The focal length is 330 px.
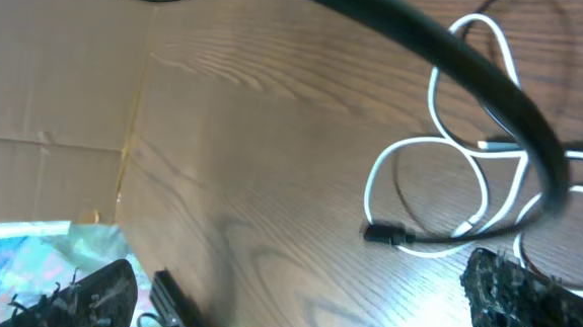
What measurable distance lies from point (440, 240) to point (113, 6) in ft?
2.772

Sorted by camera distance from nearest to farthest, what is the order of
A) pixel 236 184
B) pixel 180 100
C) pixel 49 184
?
pixel 236 184 → pixel 180 100 → pixel 49 184

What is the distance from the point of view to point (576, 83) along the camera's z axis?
218 millimetres

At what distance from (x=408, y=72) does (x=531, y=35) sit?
9.6 centimetres

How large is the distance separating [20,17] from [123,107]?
0.867 feet

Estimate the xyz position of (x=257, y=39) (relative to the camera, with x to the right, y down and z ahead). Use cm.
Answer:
(-5.1, -18.3, 48.7)

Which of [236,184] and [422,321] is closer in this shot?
[422,321]

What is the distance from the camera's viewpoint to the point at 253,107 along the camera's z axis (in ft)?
1.569

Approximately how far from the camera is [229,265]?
489 mm

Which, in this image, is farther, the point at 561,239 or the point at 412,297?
the point at 412,297

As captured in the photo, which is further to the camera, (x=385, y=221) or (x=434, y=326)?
(x=385, y=221)

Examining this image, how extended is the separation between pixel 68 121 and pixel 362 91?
0.754 metres

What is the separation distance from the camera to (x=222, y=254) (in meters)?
0.505

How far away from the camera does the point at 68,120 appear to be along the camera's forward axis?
0.784 meters

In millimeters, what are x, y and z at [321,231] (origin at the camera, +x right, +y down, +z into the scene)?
(34, 76, 365)

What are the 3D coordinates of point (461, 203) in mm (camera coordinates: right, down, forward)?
(137, 33, 263)

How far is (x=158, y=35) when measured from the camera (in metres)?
0.787

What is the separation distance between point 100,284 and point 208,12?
2.043 feet

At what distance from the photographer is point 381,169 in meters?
0.318

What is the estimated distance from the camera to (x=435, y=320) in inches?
10.59

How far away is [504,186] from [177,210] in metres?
0.544

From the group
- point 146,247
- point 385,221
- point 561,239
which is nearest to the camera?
point 561,239

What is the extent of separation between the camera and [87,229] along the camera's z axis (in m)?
0.891
